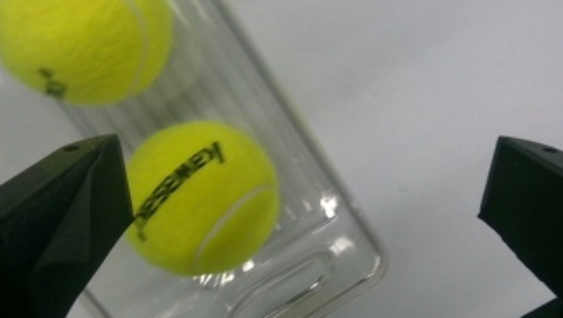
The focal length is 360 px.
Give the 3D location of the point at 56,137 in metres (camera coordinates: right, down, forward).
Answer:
(-0.117, -0.011, 0.189)

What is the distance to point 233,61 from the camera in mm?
185

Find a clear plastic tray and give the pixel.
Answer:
(304, 282)

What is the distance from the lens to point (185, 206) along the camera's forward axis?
0.135m

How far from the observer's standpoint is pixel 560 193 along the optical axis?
0.227 feet

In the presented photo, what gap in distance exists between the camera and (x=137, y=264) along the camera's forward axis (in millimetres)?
201

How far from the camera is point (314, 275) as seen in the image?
0.677 feet

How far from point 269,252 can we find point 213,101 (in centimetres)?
9.0

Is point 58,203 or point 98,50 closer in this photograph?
point 58,203

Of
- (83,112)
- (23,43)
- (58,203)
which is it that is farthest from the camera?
(83,112)

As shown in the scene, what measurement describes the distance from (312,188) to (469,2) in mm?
127

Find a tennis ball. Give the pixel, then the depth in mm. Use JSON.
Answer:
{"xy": [203, 196], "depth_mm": 136}

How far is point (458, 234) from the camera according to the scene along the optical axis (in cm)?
20.5

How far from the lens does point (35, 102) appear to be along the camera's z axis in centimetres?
18.5

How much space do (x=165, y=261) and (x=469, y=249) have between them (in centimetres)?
17.1

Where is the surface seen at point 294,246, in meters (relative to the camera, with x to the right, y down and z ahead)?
(0.008, 0.050, 0.203)

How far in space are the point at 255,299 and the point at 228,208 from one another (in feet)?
0.307

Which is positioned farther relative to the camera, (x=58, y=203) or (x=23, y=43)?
(x=23, y=43)

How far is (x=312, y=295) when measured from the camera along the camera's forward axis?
0.683 ft
